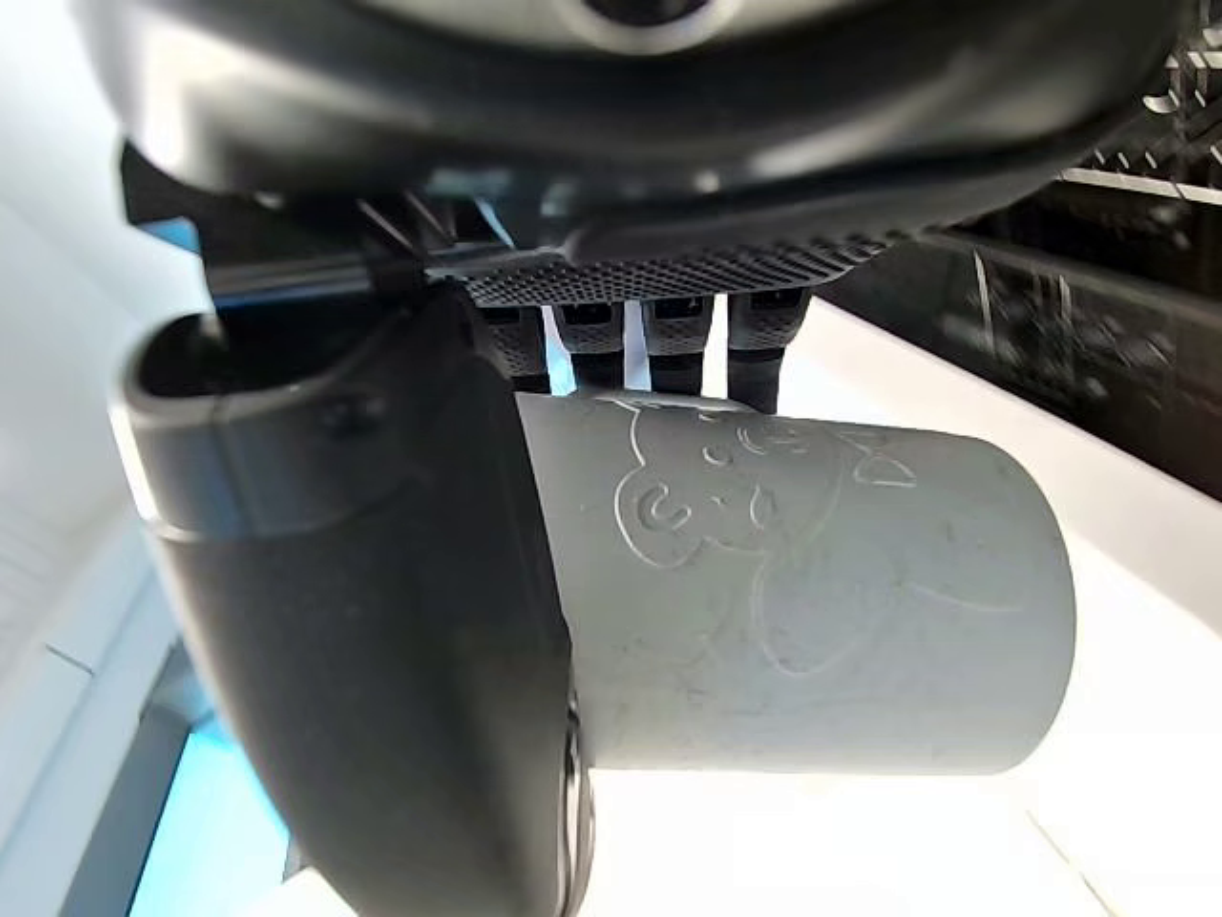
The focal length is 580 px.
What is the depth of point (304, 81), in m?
0.039
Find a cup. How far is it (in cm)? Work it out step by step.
Location: (821, 591)
Opposite edges: (795, 773), (800, 421)
Apparent size = √((800 − 795)² + (773 − 421)²) = 352 px
Physical size ≈ 5.9 cm
Depth = focal length × physical size / apparent size = 580 × 5.9 / 352 = 9.7 cm
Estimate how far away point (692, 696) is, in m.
0.085
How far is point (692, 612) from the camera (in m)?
0.087
